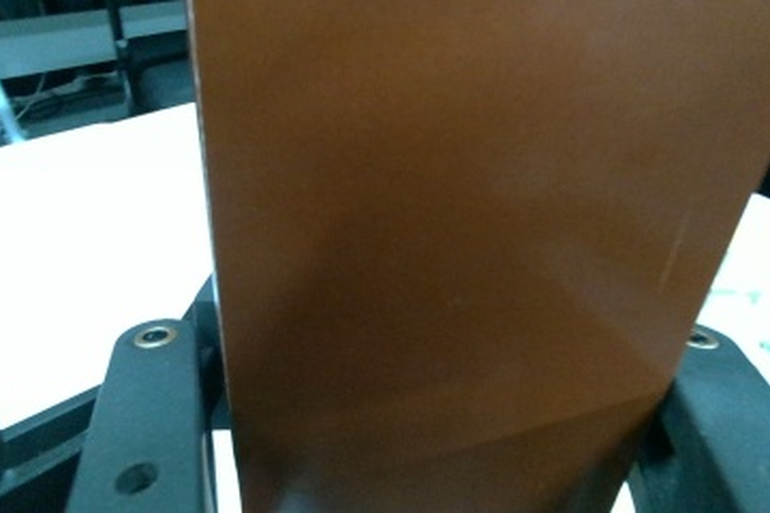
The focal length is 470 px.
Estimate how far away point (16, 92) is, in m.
1.493
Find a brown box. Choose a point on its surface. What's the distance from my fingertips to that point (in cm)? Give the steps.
Where the fingertips would meet: pixel (407, 264), depth: about 11.2 cm
Brown box: pixel (469, 234), depth: about 5.5 cm
Forward = object depth - fingertip depth = 5.5 - 11.2 = -5.7 cm
Right of the fingertips: about 0.3 cm
Down from the fingertips: about -0.5 cm
Straight-line distance = sqrt(forward^2 + right^2 + down^2) = sqrt((-5.7)^2 + 0.3^2 + (-0.5)^2) = 5.7 cm
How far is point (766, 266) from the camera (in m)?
0.321
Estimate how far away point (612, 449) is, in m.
0.072
